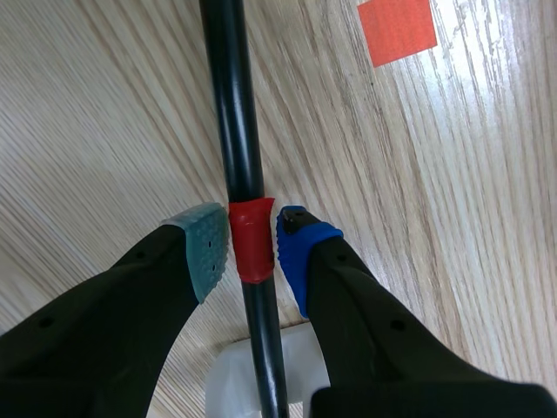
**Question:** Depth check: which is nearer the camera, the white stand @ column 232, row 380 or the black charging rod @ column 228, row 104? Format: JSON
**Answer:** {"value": "black charging rod"}

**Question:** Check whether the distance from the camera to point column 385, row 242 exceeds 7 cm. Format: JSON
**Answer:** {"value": true}

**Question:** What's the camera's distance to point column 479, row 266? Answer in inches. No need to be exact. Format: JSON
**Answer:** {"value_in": 6}

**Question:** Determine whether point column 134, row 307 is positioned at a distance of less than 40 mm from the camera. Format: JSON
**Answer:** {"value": false}

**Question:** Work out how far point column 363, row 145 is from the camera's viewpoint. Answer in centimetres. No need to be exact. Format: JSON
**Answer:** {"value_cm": 13}

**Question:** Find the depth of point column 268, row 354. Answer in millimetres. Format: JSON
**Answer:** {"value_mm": 127}

